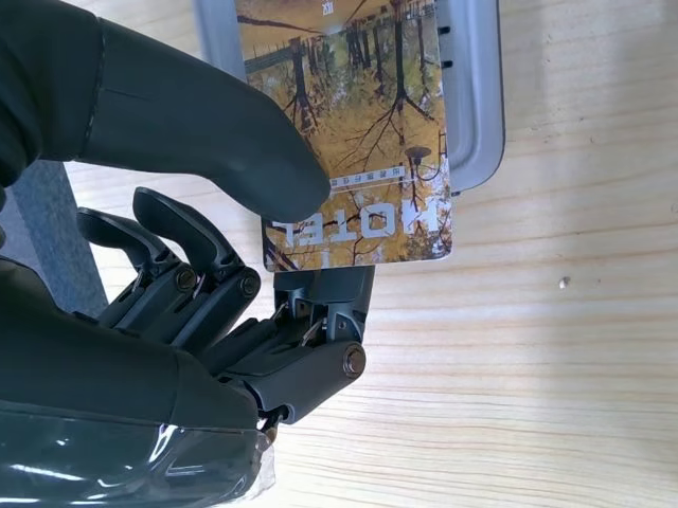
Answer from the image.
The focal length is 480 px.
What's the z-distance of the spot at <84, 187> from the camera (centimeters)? Around 20.8 cm.
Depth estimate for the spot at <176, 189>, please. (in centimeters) About 19.0 cm from the camera.
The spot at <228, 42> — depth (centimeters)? 14.6 cm or so.
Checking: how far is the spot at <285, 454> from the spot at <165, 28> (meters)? Somewhere around 0.177 m.
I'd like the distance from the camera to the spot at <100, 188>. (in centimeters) Maybe 20.5 cm.
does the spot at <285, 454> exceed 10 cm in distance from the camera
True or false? True.
